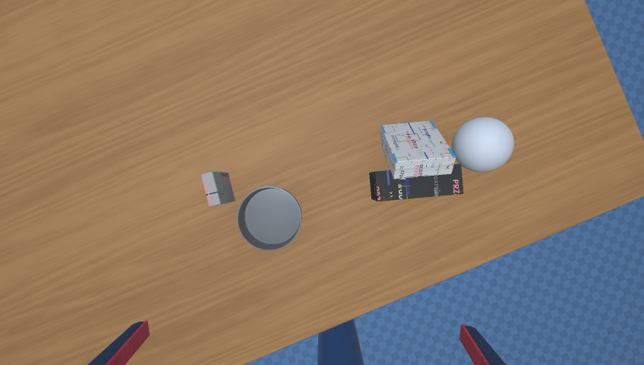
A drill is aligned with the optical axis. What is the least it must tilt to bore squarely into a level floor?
0°

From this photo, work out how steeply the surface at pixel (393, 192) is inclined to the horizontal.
0°

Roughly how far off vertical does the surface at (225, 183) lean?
0°

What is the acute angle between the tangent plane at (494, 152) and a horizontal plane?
22°

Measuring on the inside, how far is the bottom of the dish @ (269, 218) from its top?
2.5cm

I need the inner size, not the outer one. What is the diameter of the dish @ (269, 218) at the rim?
7.7cm

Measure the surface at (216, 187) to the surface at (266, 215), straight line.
8.1cm

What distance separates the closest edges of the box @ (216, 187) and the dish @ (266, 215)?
1.4cm

